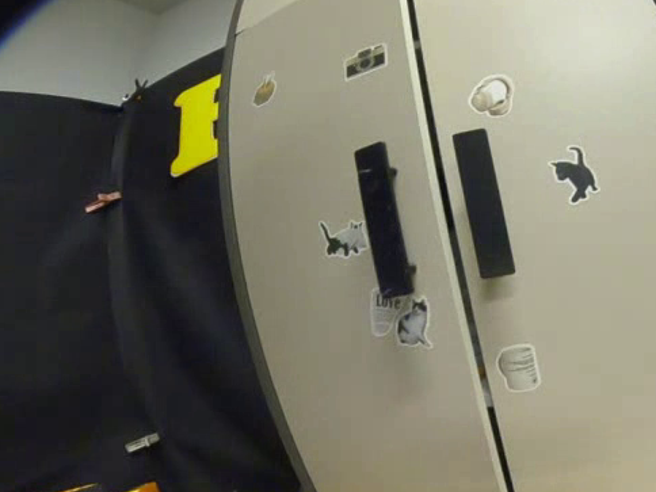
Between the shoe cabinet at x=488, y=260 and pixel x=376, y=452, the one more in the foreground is the shoe cabinet at x=488, y=260.
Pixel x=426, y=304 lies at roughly 36.8cm from the camera.
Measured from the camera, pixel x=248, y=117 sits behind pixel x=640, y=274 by 22.9cm.
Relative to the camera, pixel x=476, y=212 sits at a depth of 35.8cm.
